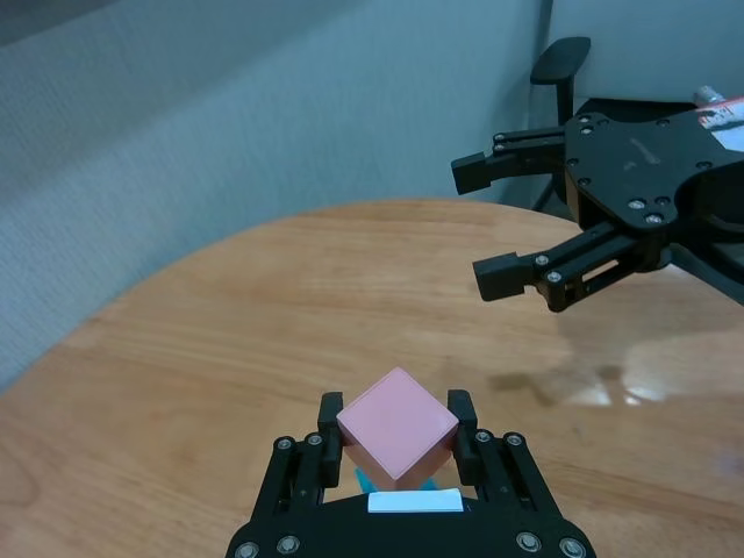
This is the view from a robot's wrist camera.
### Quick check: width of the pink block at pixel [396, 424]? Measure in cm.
3.7 cm.

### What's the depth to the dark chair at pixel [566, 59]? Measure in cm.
98.1 cm.

